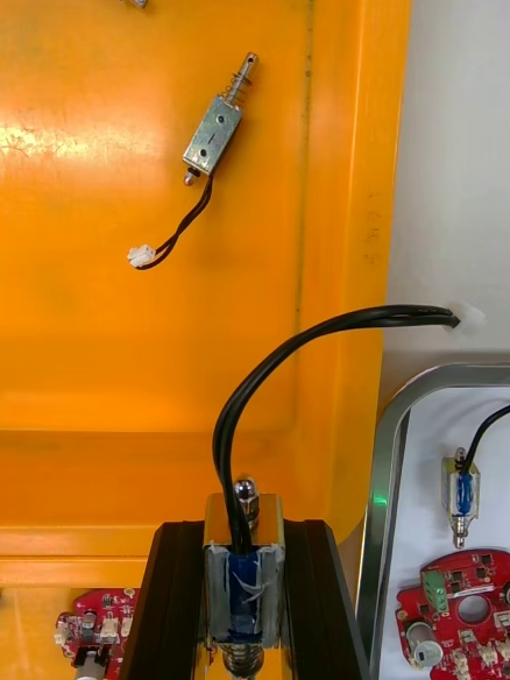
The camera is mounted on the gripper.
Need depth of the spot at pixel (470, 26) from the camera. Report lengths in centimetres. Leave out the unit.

19.2

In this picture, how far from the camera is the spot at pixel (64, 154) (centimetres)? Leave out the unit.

19.9

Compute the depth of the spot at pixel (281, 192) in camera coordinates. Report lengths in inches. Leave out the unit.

8.2

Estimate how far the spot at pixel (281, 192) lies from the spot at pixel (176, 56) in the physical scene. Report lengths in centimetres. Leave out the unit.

7.3

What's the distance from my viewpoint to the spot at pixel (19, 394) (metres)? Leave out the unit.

0.233

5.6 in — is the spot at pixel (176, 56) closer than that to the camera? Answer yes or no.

No.

